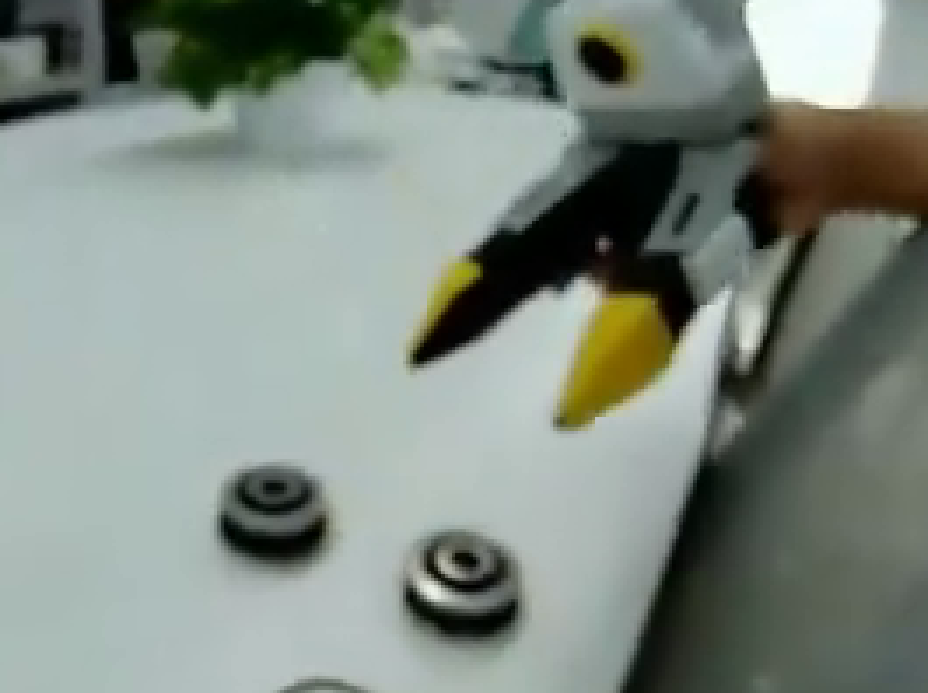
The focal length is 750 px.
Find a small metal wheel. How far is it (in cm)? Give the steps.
Position in the image: (460, 582)
Opposite edges: (407, 572), (520, 594)
Size in pixels = sqrt((520 - 407)**2 + (594 - 572)**2) = 115 px
Actual size ~ 4.1 cm
Distance = focal length * actual size / size in pixels = 750 * 4.1 / 115 = 26.7 cm
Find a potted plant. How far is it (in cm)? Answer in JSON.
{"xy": [274, 29], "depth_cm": 78.7}
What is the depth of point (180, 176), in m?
0.782
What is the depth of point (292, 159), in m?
0.898
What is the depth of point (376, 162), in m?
0.913
